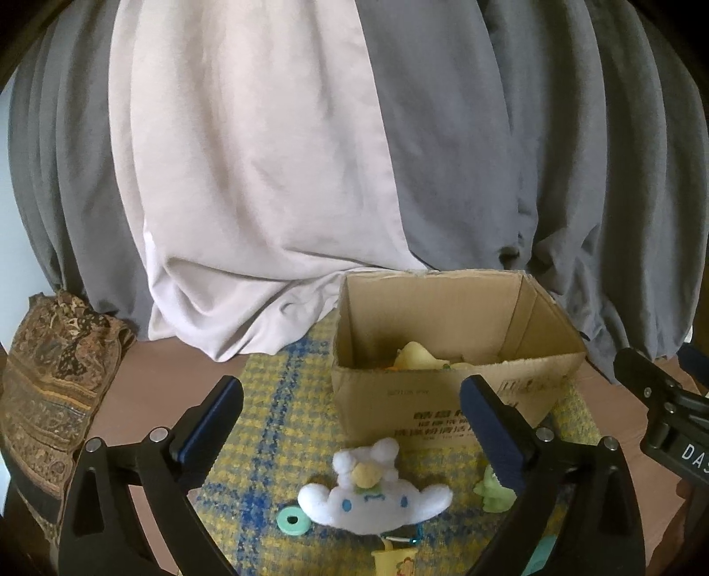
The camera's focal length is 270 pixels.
farther object (the white plush dog at (372, 492) | pixel (525, 316)) = Pixel (525, 316)
estimated depth of the yellow-and-blue checked mat at (275, 426) = 32cm
the yellow plush toy at (414, 357) range from camera = 30cm
the white plush dog at (372, 492) to the pale curtain at (248, 177) dist = 41cm
